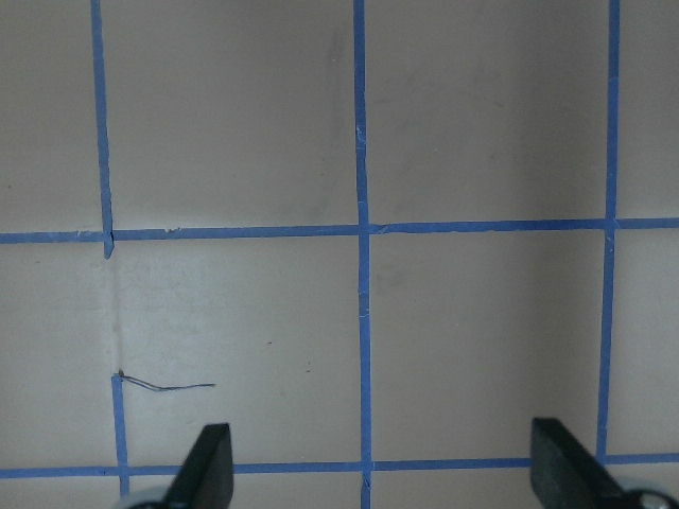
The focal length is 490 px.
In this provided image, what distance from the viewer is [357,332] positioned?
19.08 inches

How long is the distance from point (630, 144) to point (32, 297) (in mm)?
598

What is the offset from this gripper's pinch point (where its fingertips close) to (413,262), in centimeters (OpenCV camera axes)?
(5.5, -4.9, 31.8)

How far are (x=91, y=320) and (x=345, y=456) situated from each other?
28.6cm

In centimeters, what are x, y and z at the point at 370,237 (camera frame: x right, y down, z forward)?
(2.4, -1.4, 47.5)

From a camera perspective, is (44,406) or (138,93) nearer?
(138,93)

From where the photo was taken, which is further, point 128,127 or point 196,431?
point 196,431

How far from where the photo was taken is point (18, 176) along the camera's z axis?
467mm

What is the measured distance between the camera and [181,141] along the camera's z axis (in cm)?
46.4

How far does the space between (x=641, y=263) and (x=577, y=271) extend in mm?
63

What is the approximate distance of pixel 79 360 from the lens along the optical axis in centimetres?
48.6

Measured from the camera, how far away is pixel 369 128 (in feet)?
1.52

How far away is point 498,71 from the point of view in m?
0.46

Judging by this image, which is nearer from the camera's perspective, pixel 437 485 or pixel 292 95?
pixel 292 95

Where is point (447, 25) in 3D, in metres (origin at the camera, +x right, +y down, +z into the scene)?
(0.094, -0.210, 0.455)

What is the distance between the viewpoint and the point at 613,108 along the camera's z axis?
0.46 m

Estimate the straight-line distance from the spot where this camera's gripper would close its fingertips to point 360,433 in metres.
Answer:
0.36

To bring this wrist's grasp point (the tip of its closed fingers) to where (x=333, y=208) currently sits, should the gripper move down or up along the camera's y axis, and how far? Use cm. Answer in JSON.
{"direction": "up", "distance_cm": 10.1}

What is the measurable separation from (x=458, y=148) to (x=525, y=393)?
0.25 metres

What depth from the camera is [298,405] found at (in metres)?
0.49

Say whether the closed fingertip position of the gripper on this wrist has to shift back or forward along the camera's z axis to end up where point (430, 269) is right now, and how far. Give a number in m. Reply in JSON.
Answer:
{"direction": "forward", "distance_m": 0.319}

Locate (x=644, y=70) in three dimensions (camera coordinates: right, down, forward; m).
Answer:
(0.282, -0.171, 0.460)

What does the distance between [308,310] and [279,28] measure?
268 mm

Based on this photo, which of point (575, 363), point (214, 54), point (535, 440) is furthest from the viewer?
point (575, 363)

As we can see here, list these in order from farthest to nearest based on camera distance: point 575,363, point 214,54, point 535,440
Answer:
point 575,363 > point 214,54 > point 535,440

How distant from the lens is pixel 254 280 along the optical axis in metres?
0.48

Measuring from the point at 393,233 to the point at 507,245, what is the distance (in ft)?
0.37
